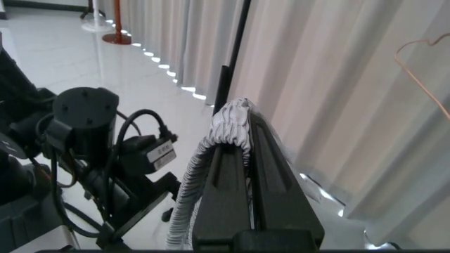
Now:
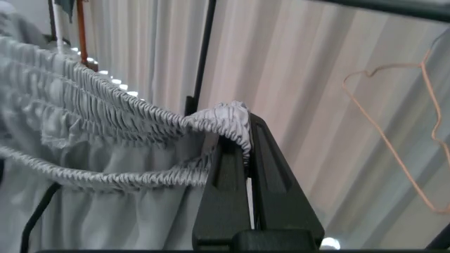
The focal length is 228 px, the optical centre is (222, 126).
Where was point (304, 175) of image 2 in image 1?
[335, 153]
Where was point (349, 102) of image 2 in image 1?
[395, 78]
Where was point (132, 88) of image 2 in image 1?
[164, 61]
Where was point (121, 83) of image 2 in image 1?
[153, 56]
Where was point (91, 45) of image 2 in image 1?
[125, 17]
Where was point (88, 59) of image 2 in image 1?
[122, 31]
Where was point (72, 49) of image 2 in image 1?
[107, 21]
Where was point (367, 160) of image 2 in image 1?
[409, 141]
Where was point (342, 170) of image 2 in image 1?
[378, 150]
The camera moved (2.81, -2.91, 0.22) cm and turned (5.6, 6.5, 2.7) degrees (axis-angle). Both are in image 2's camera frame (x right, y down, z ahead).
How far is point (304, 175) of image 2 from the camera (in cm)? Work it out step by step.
Same point in image 1: (335, 153)
Lens distortion: small
With the camera's turn undone = (335, 153) rotated by (-5.6, -6.5, -2.7) degrees = (307, 169)
Parallax in y = 169 − 175 = -6 px, too small to triangulate
Estimated depth ≈ 137.8 cm
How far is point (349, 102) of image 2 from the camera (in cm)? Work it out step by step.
Same point in image 1: (395, 78)
Lens distortion: small
With the camera's turn undone = (395, 78) rotated by (-5.6, -6.5, -2.7) degrees = (353, 97)
Parallax in y = 97 − 102 = -5 px, too small to triangulate
Estimated depth ≈ 111.5 cm
